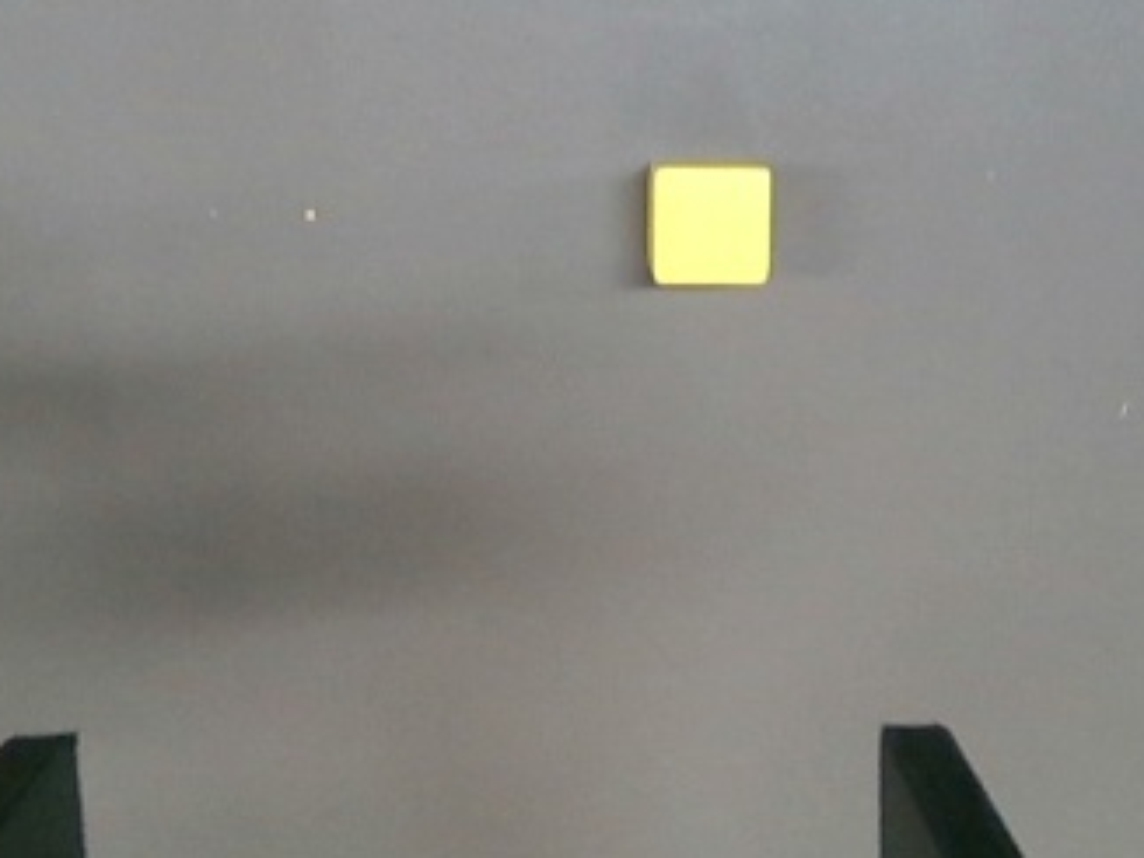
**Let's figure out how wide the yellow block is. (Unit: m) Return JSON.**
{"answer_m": 0.053}

